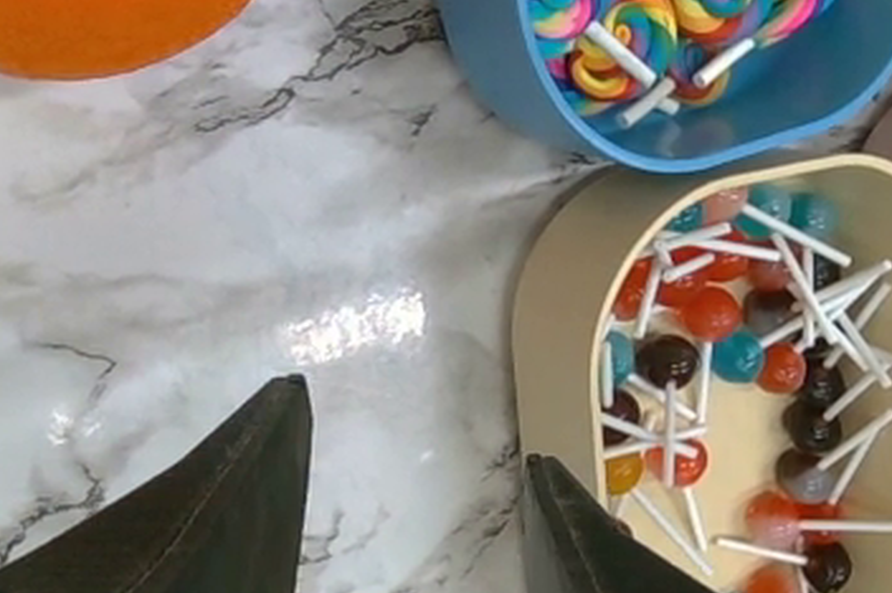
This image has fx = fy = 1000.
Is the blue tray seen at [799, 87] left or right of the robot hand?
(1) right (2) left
1
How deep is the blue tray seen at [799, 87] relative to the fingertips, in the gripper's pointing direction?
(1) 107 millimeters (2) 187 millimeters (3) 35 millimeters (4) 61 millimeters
1
